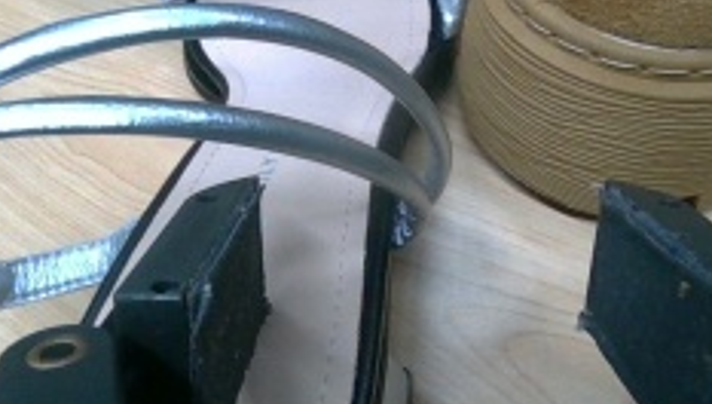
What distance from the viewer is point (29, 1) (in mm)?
266

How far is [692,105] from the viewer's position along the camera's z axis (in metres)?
0.137

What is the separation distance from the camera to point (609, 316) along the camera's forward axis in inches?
3.73

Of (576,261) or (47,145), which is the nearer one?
(576,261)

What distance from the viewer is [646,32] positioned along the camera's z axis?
13.4 centimetres

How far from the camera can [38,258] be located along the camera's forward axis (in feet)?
0.466

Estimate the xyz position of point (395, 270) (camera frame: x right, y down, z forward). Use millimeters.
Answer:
(10, 17, 169)

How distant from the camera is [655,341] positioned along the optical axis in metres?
0.082

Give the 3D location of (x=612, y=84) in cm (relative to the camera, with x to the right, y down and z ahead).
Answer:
(5.5, -2.5, 14.1)

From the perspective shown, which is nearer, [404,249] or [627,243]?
[627,243]

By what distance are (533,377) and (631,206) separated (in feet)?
0.227

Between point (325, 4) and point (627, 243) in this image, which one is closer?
point (627, 243)

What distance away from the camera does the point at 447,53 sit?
0.634ft

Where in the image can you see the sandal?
(313, 32)

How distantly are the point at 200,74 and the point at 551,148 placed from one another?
107 mm

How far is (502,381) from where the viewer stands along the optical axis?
0.148 m

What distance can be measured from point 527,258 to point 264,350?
91 millimetres

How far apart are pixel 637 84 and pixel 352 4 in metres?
0.094
